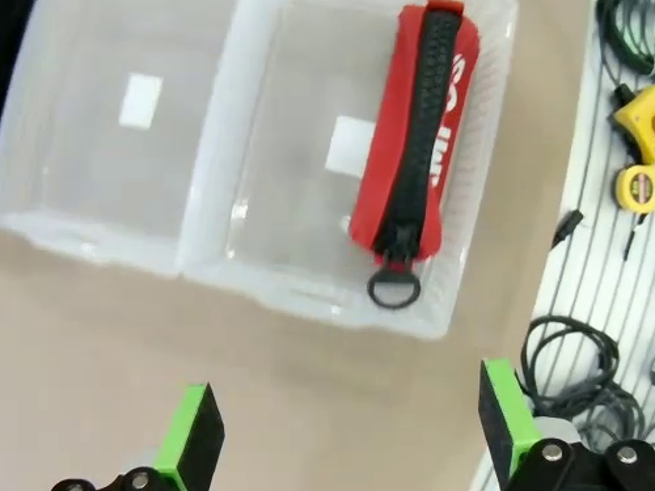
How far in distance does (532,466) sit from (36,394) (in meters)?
0.548

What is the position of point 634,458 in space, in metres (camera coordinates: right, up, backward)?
(0.064, -0.044, -0.077)

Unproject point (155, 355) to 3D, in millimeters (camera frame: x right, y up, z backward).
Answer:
(-172, -110, -447)

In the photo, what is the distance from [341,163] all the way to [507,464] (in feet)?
1.149

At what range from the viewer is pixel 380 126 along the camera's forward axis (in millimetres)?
392

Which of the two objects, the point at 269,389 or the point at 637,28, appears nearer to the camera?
the point at 269,389

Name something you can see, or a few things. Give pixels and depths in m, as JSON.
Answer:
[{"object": "pouch", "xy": [415, 139], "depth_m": 0.312}]

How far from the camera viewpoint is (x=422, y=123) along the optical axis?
309 mm

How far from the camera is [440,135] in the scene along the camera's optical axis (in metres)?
0.359

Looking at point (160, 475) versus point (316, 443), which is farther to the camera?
point (316, 443)

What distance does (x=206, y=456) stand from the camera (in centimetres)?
12.2

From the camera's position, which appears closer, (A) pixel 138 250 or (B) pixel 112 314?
(A) pixel 138 250

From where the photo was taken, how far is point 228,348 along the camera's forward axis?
0.443 meters

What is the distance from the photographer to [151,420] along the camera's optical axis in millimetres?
453

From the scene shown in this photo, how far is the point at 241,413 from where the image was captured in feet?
1.468

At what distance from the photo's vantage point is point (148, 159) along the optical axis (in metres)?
0.430

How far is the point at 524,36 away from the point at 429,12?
0.143 m

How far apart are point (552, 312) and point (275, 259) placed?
36.7 cm
